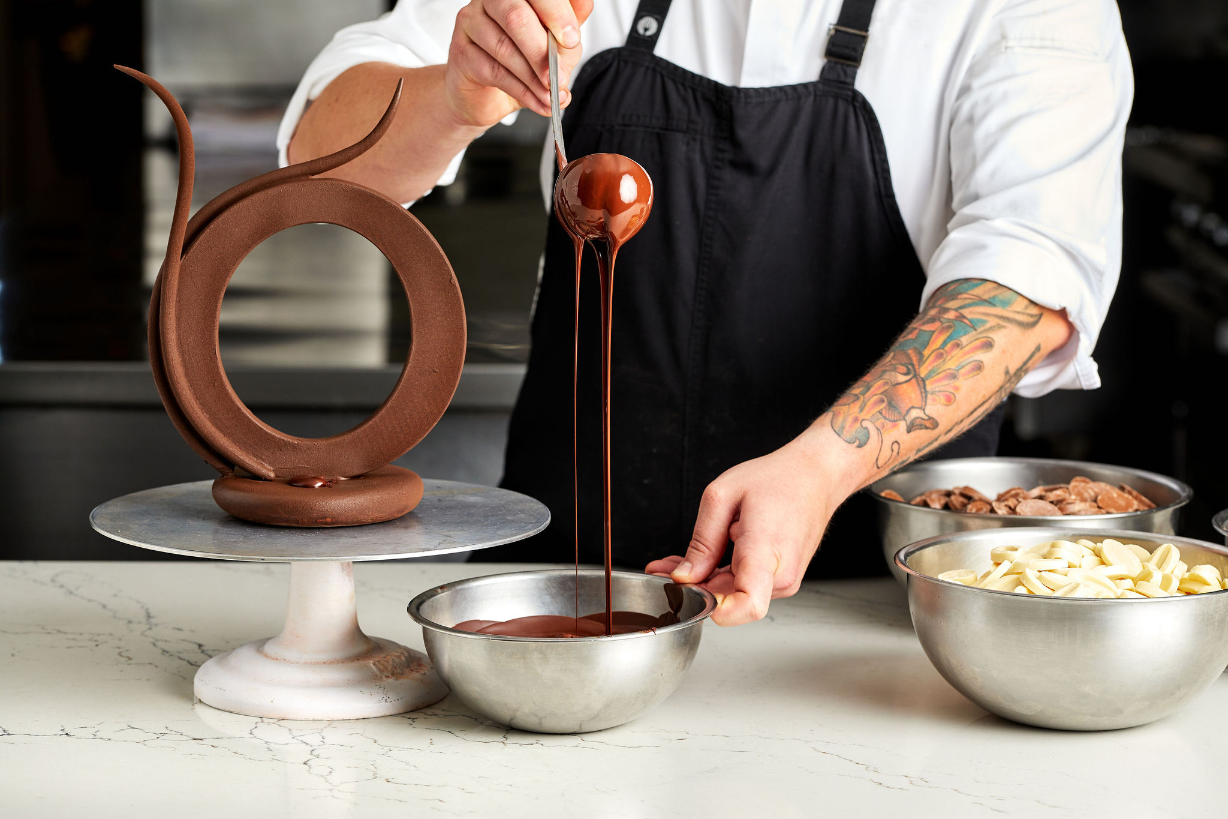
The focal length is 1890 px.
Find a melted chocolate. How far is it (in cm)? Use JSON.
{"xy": [572, 624], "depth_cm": 122.1}
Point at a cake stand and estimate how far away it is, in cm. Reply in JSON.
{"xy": [318, 594], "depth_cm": 124.8}
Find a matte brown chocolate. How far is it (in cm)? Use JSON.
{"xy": [204, 368], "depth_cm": 125.3}
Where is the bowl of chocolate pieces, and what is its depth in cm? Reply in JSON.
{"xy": [1020, 497], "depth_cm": 138.2}
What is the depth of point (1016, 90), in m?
1.490
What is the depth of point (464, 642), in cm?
113.8
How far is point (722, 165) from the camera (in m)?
1.604
